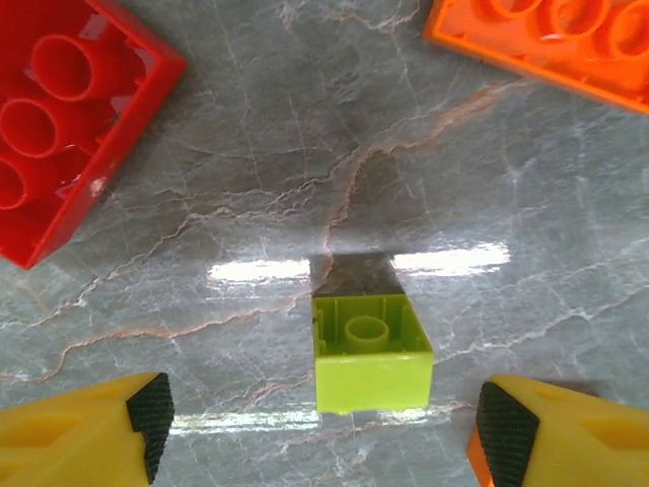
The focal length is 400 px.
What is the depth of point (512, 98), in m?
0.11
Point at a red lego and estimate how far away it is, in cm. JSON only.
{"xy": [86, 76], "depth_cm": 8.7}
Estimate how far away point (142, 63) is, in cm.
9.1
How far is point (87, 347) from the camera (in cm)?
13.6
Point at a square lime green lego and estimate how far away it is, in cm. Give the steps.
Position in the image: (372, 349)
Opposite edges: (315, 356), (432, 351)
Size in pixels = √((432 − 315)² + (356 − 351)²) = 117 px
Actual size ≈ 3.1 cm
Depth = focal length × actual size / size in pixels = 400 × 3.1 / 117 = 10.6 cm
